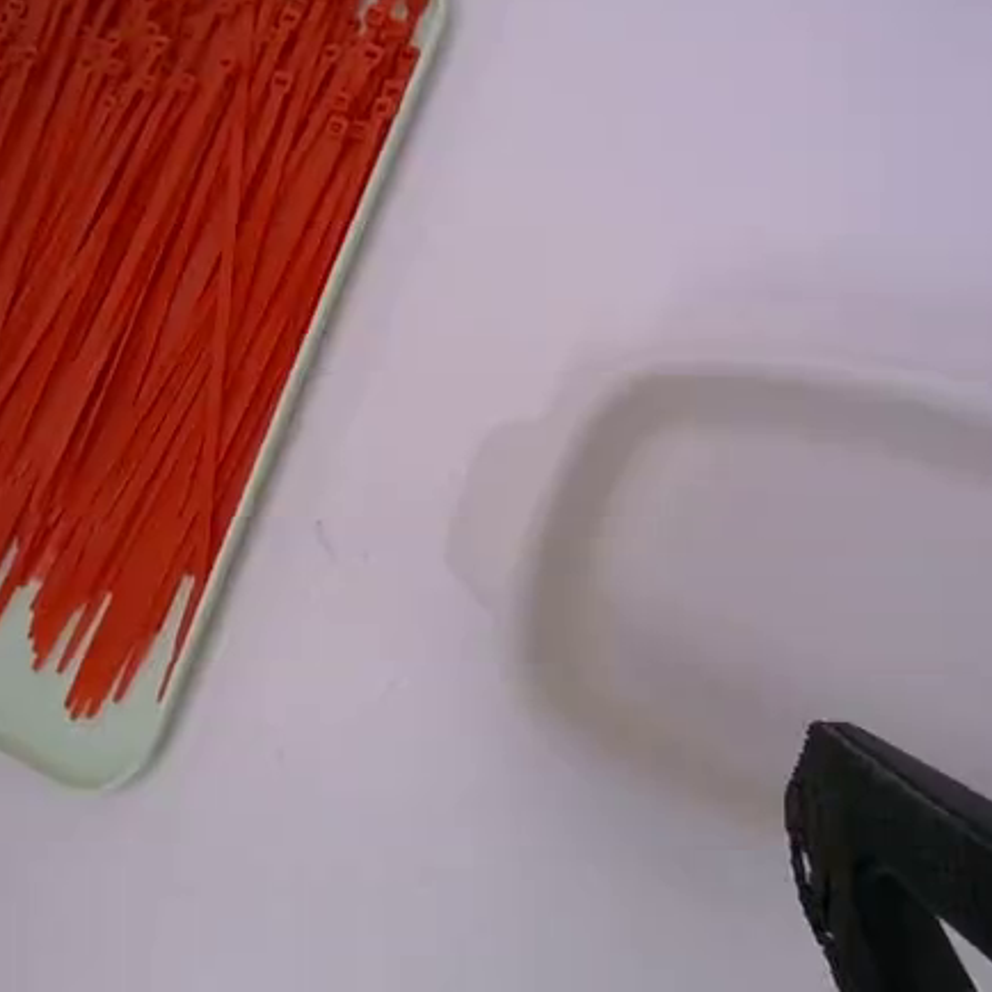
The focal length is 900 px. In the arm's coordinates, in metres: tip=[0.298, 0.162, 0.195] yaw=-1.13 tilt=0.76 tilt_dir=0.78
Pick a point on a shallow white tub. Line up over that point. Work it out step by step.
Shallow white tub: pixel (773, 556)
Where the gripper would land: (580, 714)
Gap right in the picture: about 0.067 m
Gap up in the picture: about 0.050 m
Picture right, in the arm's axes = (cos(yaw), sin(yaw)) = (cos(-1.13), sin(-1.13)) = (0.427, -0.904)
Picture up, in the arm's axes = (-sin(yaw), cos(yaw)) = (0.904, 0.427)
Move = gap right * picture right + gap up * picture up = 0.067 * (0.427, -0.904) + 0.050 * (0.904, 0.427) = (0.074, -0.039) m
Goal = tip + move = (0.298, 0.162) + (0.074, -0.039) = (0.372, 0.123) m
Distance to move = sqrt(0.074^2 + (-0.039)^2) = 0.084 m
Lined up before the move (within 0.02 m)? 0.084 >= 0.02, so no
